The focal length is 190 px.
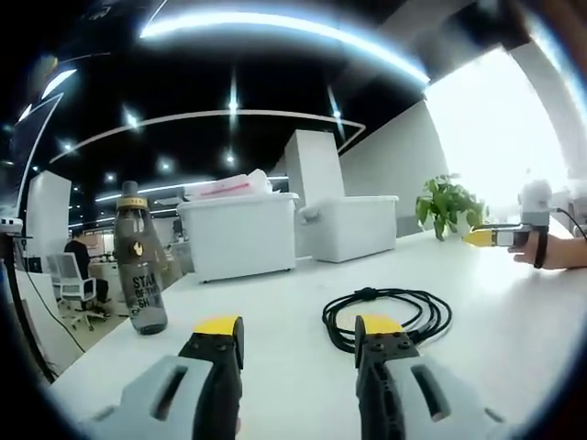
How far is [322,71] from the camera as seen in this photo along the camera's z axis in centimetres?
198.6

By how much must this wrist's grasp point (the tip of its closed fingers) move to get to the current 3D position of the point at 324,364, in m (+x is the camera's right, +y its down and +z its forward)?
(0.027, 0.089, 0.028)

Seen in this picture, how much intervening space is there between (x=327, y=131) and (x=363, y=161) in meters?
0.96

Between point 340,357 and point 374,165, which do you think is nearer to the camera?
point 340,357

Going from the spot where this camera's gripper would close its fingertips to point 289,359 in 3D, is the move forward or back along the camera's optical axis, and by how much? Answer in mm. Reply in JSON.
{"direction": "forward", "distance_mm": 42}

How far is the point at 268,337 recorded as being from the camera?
0.22m

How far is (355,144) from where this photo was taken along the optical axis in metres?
3.92

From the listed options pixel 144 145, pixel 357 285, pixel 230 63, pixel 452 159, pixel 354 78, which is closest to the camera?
pixel 357 285

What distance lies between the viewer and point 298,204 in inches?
124.99

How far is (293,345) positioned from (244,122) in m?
3.50

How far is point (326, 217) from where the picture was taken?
71.6 centimetres

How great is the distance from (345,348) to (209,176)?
206.90 inches

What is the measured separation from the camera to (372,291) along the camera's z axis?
0.29m

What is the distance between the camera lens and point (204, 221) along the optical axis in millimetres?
570

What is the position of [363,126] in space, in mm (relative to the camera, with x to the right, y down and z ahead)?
(1254, -1892, 3320)

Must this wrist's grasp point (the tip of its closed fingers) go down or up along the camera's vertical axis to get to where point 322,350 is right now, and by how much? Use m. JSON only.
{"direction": "down", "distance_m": 0.090}

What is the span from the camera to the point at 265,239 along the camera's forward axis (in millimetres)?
644

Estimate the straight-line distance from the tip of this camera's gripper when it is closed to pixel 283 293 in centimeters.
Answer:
31.3

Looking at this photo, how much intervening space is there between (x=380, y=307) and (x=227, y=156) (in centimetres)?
436.5

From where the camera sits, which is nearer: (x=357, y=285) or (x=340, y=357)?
(x=340, y=357)

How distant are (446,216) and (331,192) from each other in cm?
238.5

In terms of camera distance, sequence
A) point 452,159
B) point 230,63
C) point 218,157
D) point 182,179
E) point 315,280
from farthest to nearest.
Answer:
point 182,179 > point 218,157 > point 452,159 > point 230,63 > point 315,280

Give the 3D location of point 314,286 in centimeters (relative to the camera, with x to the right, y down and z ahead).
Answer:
(3.4, 15.2, 44.5)

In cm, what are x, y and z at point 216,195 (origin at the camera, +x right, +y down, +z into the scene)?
(-29.6, -9.8, 64.1)

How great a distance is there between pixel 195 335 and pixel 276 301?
31.1 cm

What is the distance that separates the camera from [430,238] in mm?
898
